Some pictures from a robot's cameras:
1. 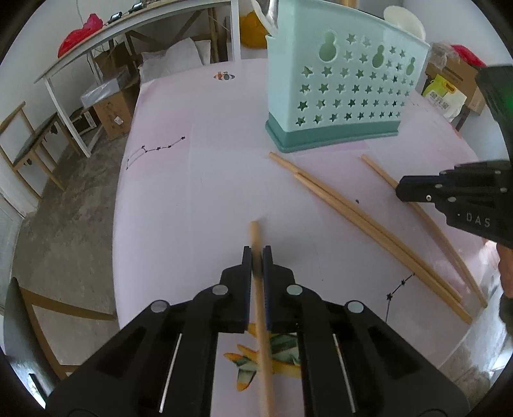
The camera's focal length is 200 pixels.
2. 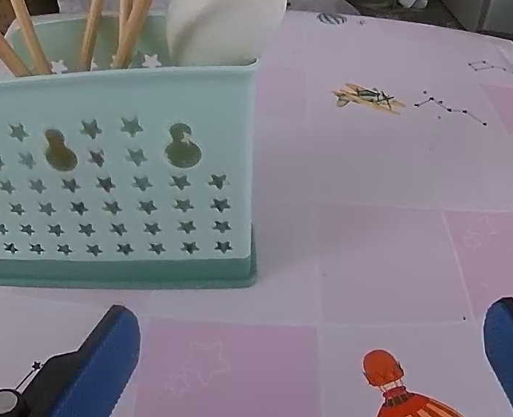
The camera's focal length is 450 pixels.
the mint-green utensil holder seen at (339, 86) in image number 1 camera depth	14 cm
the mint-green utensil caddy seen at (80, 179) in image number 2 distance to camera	20 cm
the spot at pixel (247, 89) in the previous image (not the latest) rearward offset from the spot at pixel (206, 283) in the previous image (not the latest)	15 cm
